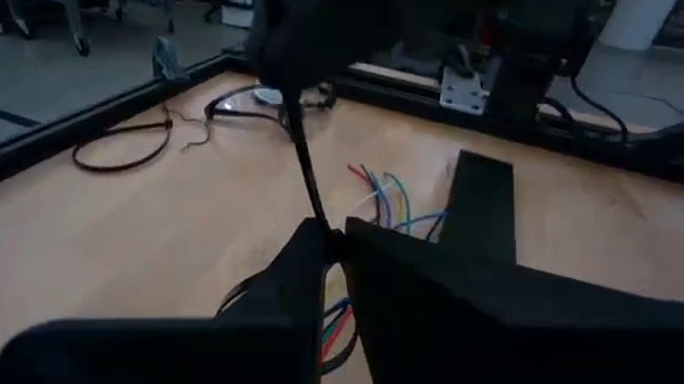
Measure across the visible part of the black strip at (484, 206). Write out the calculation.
Real size ≈ 5.2 cm
Opposite edges: (448, 198), (514, 214)
Size in pixels = sqrt((514 - 448)^2 + (214 - 198)^2) = 68 px
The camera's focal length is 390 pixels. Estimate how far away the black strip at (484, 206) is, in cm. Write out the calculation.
Distance from the camera = focal length * real size / size in pixels = 390 * 5.2 / 68 = 29.8 cm
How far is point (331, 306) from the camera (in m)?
0.216
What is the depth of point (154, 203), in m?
0.273
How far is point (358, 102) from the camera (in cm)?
48.7
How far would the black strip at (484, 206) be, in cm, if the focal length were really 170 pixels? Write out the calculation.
Distance from the camera = focal length * real size / size in pixels = 170 * 5.2 / 68 = 13.0 cm
